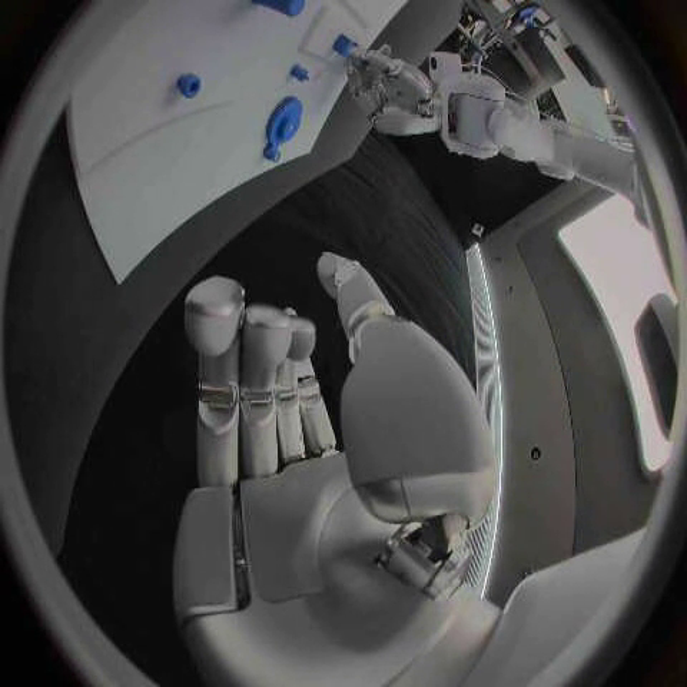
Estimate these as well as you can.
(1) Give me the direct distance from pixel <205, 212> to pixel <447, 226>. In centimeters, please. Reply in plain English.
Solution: From pixel <205, 212> to pixel <447, 226> it is 302.1 cm.
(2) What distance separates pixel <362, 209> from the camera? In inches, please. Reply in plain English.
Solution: In camera coordinates, pixel <362, 209> has a depth of 45.6 in.
